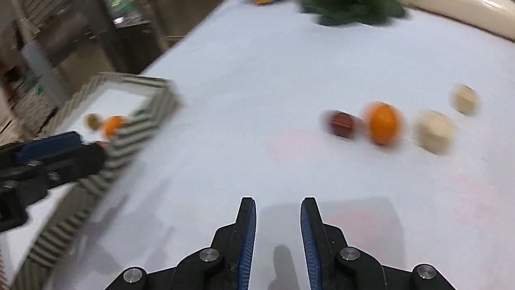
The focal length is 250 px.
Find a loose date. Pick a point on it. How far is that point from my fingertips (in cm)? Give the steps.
Where the fingertips would meet: at (275, 212), depth ≈ 12.9 cm
Loose date: at (341, 123), depth ≈ 19.3 cm
Forward = object depth - fingertip depth = 19.3 - 12.9 = 6.4 cm
Right of the fingertips ≈ 5.3 cm
Down from the fingertips ≈ -5.2 cm
Total distance = √(forward² + right² + down²) = √(6.4² + 5.3² + (-5.2)²) = 9.8 cm
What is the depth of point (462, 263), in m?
0.11
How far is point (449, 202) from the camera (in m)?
0.14
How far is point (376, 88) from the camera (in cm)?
23.1
